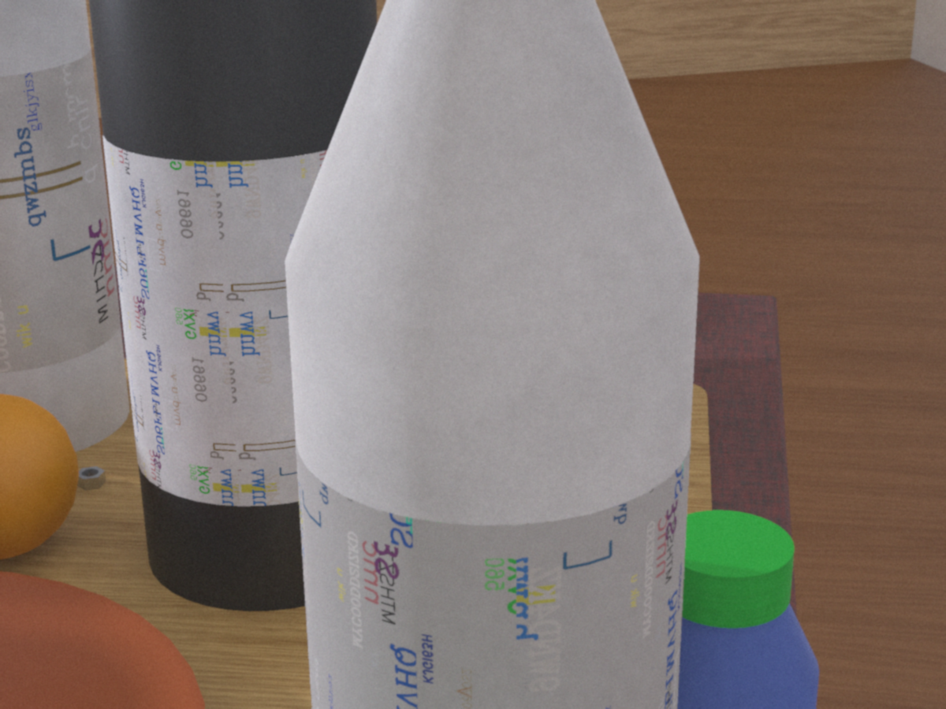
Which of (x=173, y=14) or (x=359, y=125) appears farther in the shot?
(x=173, y=14)

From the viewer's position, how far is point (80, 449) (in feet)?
2.060

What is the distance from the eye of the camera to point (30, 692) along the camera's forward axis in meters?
0.462

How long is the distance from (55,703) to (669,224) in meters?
0.275

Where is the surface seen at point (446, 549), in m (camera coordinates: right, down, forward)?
(-0.005, 0.034, 0.268)

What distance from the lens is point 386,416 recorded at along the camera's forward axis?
0.262 meters

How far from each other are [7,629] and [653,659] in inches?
10.27

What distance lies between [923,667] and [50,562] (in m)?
1.363

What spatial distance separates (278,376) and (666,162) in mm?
3149

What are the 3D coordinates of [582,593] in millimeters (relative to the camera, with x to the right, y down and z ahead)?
(19, 42, 274)

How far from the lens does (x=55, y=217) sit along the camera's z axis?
590 millimetres

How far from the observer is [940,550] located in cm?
194.7

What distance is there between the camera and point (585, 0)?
0.260 metres

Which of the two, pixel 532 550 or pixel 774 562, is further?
pixel 774 562

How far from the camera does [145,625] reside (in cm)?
46.8

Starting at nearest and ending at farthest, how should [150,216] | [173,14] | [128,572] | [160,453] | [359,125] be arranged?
1. [359,125]
2. [173,14]
3. [150,216]
4. [160,453]
5. [128,572]

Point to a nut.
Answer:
(91, 478)

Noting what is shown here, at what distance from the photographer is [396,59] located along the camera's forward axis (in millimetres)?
258
